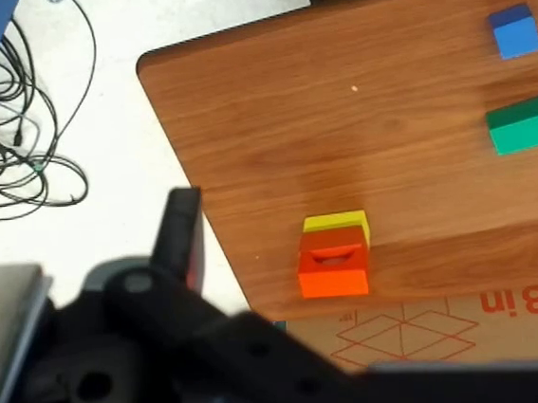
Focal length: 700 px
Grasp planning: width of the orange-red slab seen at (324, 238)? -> around 0.067 m
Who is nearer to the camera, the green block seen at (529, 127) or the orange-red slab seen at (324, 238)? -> the green block
